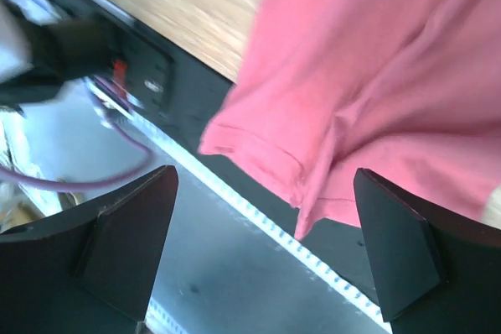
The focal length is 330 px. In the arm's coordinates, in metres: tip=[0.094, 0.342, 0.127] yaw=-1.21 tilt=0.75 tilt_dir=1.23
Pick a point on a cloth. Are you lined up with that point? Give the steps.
Cloth: at (389, 60)
Spot straight below the gripper: (354, 110)
Gap right in the picture ~ 0.019 m
Gap up in the picture ~ 0.038 m
Picture right, in the arm's axes = (cos(yaw), sin(yaw)) = (cos(-1.21), sin(-1.21)) = (0.353, -0.936)
Picture up, in the arm's axes = (-sin(yaw), cos(yaw)) = (0.936, 0.353)
Move = gap right * picture right + gap up * picture up = 0.019 * (0.353, -0.936) + 0.038 * (0.936, 0.353) = (0.042, -0.004) m
Goal = tip + move = (0.094, 0.342) + (0.042, -0.004) = (0.136, 0.338) m
Length of the move = sqrt(0.042**2 + (-0.004)**2) = 0.042 m
Lined up (within 0.02 m)? 0.042 >= 0.02, so no
